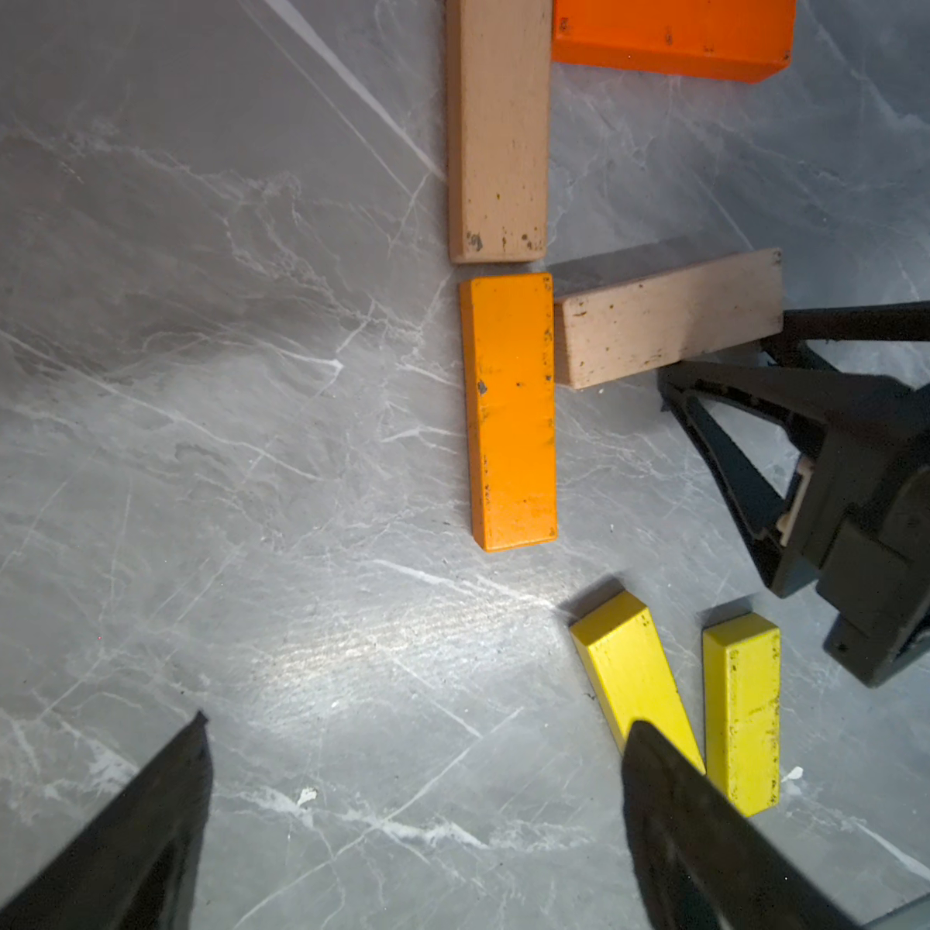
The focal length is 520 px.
the bright orange block at pixel (502, 304) horizontal offset from tool tip: 2.6 centimetres right
end effector to the bright orange block at pixel (502, 304) axial: 10.7 centimetres
